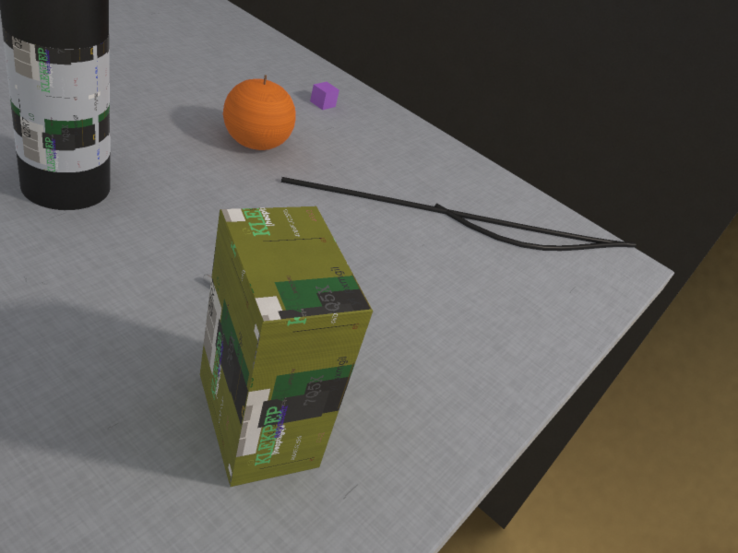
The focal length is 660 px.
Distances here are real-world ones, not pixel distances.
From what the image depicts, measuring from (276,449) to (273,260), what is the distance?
0.126m

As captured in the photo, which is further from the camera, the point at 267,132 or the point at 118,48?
the point at 118,48

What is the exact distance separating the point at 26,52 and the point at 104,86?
64 millimetres

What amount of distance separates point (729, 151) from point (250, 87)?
683mm

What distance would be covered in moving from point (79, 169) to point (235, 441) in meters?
0.304

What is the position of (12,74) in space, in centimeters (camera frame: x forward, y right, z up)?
(50.9, -27.7, 15.7)

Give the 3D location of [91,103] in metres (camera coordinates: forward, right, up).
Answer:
(0.533, -0.226, 0.141)

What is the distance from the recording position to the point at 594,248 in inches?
29.55

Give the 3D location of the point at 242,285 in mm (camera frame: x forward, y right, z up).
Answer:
(355, -69, -5)

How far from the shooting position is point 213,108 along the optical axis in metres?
0.784

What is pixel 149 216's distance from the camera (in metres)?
0.605

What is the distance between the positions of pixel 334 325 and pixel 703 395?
206.3cm

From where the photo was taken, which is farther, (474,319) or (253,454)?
(474,319)

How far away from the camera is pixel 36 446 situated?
1.344 feet

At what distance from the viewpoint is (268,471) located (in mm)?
425

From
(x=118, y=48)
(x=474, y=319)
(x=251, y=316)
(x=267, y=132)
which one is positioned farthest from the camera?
(x=118, y=48)

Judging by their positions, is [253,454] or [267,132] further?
[267,132]

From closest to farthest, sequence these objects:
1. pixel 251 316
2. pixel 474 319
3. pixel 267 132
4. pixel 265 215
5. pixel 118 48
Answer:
pixel 251 316 → pixel 265 215 → pixel 474 319 → pixel 267 132 → pixel 118 48

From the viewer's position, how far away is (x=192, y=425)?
1.471 ft

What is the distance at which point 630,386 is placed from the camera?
2.022m

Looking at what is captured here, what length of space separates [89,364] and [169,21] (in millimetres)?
647

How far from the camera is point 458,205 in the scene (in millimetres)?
753

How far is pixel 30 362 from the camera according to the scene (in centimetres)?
45.5
